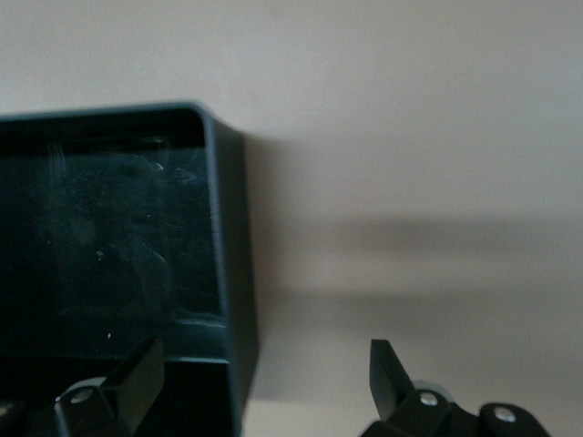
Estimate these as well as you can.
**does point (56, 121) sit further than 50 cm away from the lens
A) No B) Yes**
A)

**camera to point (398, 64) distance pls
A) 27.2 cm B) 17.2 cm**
A)

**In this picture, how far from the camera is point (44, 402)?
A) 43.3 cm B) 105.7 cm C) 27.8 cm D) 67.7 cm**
C)

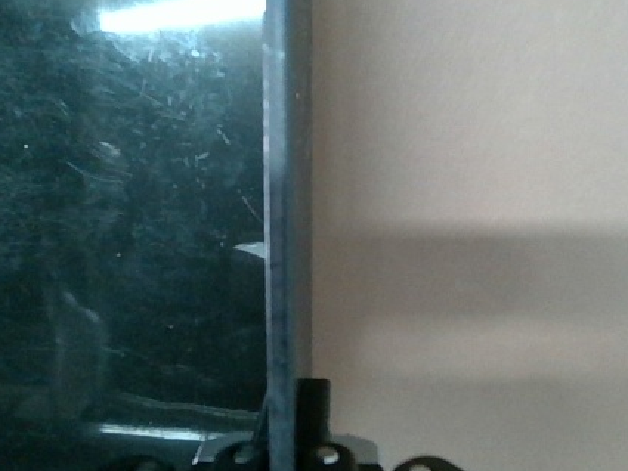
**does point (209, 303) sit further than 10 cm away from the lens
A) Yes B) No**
A)

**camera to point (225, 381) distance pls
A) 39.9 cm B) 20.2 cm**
B)

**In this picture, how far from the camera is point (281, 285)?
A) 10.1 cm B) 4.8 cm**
A)

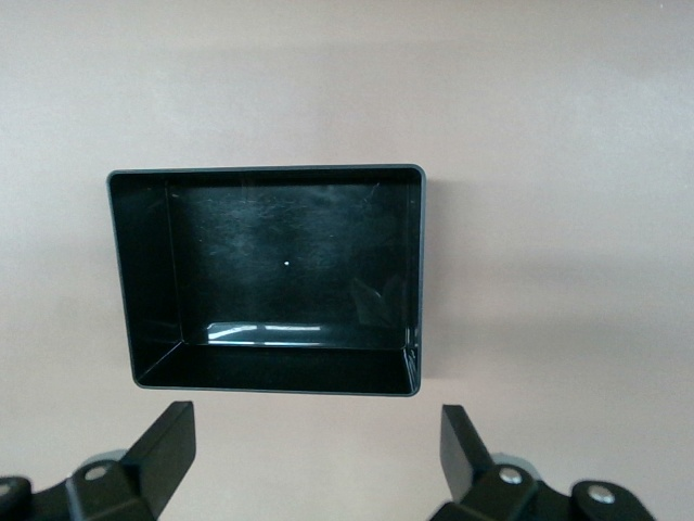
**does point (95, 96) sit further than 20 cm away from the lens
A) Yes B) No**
A)

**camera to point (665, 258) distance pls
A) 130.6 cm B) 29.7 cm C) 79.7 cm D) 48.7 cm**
D)

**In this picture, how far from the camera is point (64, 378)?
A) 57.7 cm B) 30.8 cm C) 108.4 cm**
A)

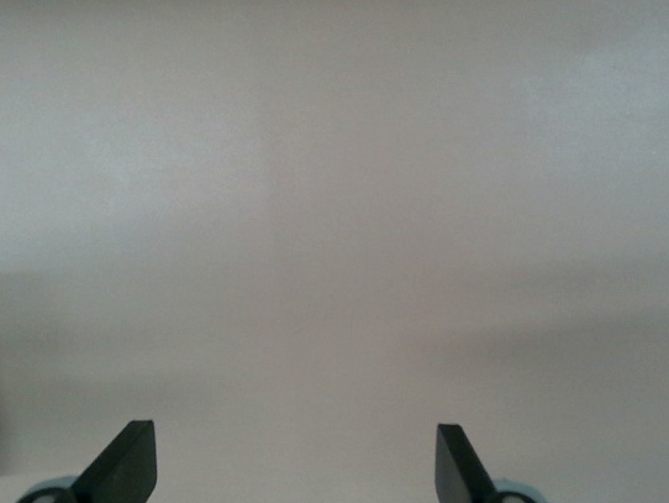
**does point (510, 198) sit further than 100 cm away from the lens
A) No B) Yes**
A)

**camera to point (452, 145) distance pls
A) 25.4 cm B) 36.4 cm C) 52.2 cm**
C)

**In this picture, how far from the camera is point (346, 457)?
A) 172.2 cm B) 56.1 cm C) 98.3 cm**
B)

